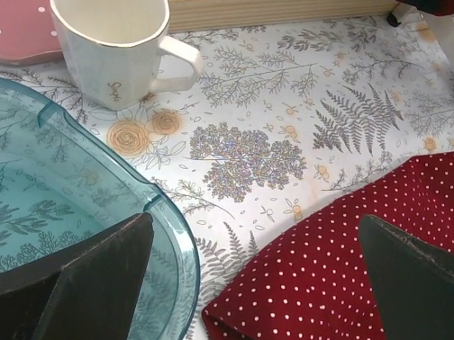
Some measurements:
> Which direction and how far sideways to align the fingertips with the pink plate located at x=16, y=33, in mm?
Left: 229 mm
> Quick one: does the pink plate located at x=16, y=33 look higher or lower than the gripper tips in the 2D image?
Higher
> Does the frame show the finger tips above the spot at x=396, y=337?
Yes
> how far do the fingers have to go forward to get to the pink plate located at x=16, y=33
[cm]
23.5 cm
